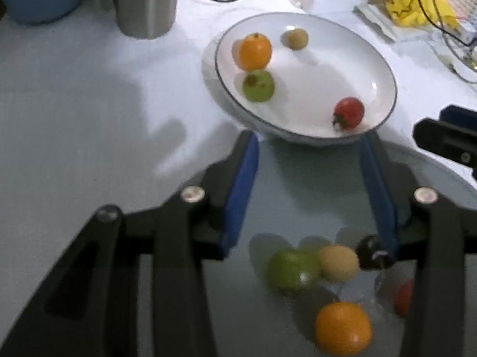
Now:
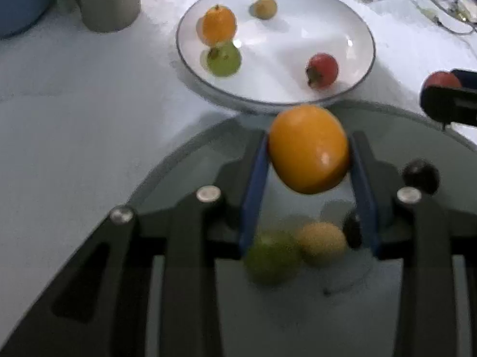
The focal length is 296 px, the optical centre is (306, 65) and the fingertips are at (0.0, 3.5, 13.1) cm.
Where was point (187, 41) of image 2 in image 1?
[223, 63]
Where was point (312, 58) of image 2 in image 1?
[341, 100]
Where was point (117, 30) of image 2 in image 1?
[151, 38]
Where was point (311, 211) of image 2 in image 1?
[327, 234]
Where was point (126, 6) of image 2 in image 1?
[163, 17]
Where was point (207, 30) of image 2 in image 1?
[244, 56]
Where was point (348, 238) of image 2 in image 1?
[360, 260]
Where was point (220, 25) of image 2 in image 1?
[258, 53]
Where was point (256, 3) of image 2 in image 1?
[289, 33]
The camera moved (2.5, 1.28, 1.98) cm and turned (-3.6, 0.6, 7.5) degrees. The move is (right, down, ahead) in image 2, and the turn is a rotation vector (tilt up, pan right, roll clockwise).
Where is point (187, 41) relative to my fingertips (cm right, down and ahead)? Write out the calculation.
Match in image 1: (223, 63)
Lens distortion: too large to triangulate
Depth ~ 23.8 cm
Right of the camera ~ -10.2 cm
Down from the camera ~ -2.1 cm
From the fingertips = (right, down, depth) - fingertips = (-10.2, -2.1, 23.8) - (0.0, 3.5, 13.1) = (-10.2, -5.6, 10.7) cm
Between the fingers? no
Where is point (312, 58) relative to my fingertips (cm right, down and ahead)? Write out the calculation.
Match in image 1: (341, 100)
Lens distortion: small
Corrected for the turn = (341, 100) rotated by (3.6, -0.6, -7.5) degrees = (341, 77)
Parallax in x = 341 - 312 = 29 px
Pixels from centre = 341 - 306 = 35 px
Depth = (focal length * move right - pixels from centre * move ahead) / parallax = (296 * 2.5 - 35 * 1.98) / 29 = (740 - 69.3) / 29 = 670.7 / 29 = 23.1 cm
Right of the camera = (x - centre x) * depth / focal length = (312 - 306) * 23.1 / 296 = 0.5 cm
Down from the camera = (y - centre y) * depth / focal length = (58 - 65) * 23.1 / 296 = -0.5 cm
From the fingertips = (right, down, depth) - fingertips = (0.5, -0.5, 23.1) - (0.0, 3.5, 13.1) = (0.5, -4.0, 10.0) cm
Between the fingers? no
